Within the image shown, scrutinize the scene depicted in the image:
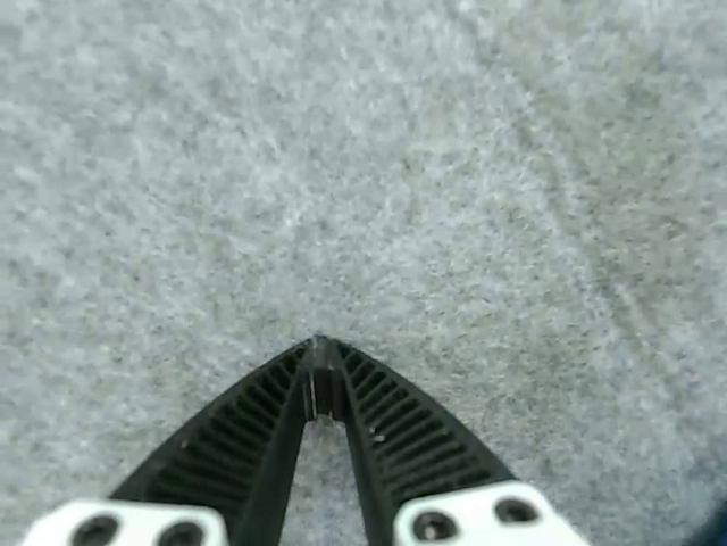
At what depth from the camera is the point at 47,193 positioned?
109 millimetres

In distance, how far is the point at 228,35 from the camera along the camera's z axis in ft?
0.332

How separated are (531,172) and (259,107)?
0.191 feet

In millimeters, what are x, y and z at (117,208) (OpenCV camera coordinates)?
(-50, -13, 111)

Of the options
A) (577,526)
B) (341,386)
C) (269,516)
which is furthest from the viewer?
(577,526)

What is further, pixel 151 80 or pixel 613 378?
pixel 613 378

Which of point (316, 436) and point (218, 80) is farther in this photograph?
point (316, 436)

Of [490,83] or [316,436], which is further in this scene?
[316,436]

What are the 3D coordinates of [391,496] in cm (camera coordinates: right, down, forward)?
(0.6, 3.5, 7.9)

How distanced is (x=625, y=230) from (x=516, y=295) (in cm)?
2.7

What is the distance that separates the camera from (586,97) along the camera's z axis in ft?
0.348

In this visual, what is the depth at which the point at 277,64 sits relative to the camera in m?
0.103

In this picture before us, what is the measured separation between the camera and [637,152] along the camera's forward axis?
110 mm

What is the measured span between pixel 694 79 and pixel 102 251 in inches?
5.08

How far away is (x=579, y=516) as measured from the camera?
5.35 inches

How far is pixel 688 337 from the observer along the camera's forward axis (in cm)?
12.2

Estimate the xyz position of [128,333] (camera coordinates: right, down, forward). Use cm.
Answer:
(-5.1, 1.5, 11.8)

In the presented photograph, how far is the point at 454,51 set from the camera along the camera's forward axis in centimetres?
10.3

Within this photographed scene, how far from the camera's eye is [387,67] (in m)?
0.103

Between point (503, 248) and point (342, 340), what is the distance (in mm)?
42

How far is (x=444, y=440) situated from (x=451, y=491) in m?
0.012

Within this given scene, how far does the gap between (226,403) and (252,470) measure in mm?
16

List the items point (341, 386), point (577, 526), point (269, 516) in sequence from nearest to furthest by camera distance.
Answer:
1. point (269, 516)
2. point (341, 386)
3. point (577, 526)
